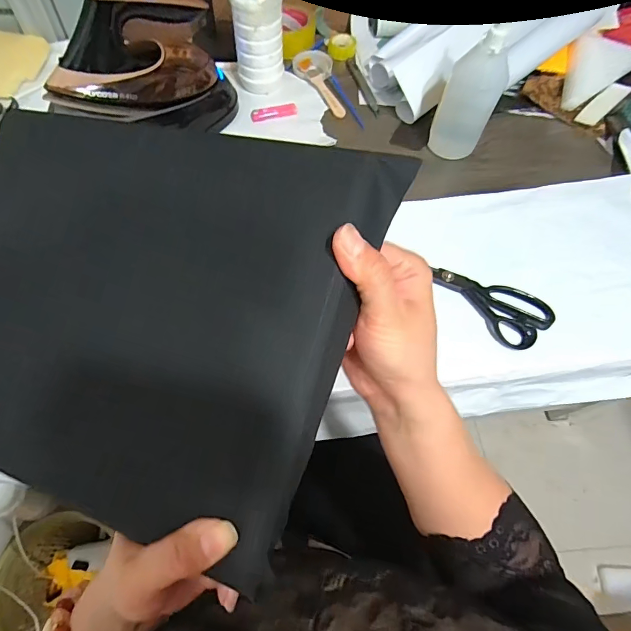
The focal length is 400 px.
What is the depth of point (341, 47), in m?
0.747
